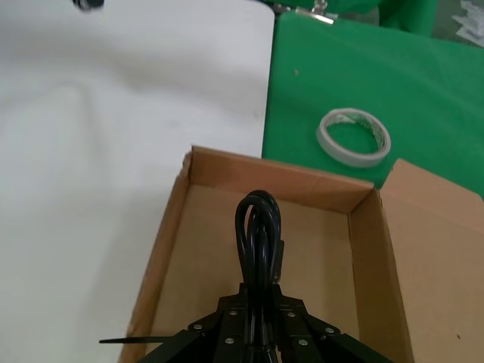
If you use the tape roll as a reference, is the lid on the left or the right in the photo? right
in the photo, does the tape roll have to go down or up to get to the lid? down
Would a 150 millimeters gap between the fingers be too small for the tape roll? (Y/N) N
